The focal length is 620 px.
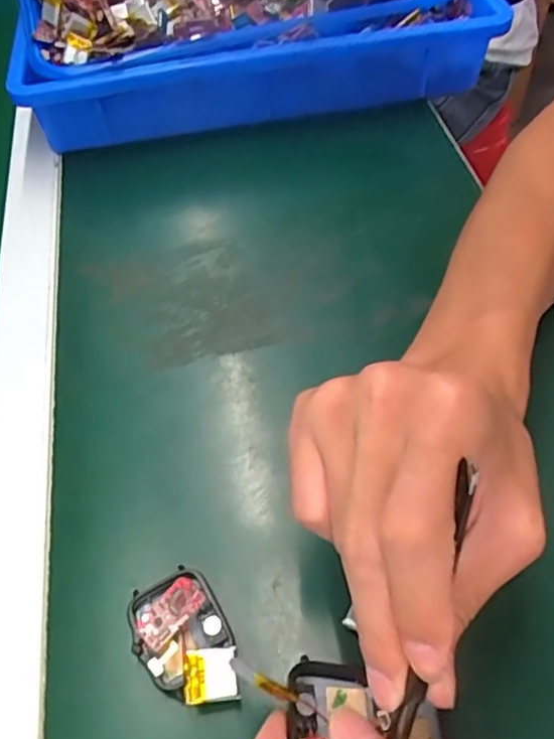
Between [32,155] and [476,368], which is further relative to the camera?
[32,155]

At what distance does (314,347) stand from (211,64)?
0.229m

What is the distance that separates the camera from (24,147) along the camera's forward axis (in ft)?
1.551

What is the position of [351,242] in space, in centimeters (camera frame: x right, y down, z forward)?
(4.8, -8.5, 41.6)

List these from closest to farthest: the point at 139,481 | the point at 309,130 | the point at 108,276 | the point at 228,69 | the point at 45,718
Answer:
the point at 45,718 < the point at 139,481 < the point at 108,276 < the point at 228,69 < the point at 309,130

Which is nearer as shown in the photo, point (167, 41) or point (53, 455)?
point (53, 455)

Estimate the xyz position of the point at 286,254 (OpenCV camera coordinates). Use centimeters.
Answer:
(0.6, -7.7, 41.2)

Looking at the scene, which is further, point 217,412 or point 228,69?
point 228,69

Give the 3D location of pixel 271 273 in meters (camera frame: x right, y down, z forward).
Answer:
(-0.004, -0.062, 0.402)

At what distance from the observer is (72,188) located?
46.0 cm

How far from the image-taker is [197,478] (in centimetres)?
31.7

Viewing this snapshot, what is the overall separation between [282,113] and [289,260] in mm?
155

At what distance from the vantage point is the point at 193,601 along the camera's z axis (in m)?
0.270

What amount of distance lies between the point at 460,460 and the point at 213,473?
0.525ft

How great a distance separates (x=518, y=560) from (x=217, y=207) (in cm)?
32.2

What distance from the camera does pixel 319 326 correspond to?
37.6cm

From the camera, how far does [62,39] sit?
443 millimetres

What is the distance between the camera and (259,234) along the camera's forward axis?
428mm

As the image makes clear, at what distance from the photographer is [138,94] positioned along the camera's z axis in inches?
17.50

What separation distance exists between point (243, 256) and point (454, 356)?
7.02 inches

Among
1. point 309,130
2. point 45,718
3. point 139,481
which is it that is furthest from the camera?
point 309,130

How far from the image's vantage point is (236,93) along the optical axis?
46.5 cm

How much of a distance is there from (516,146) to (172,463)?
0.282 meters
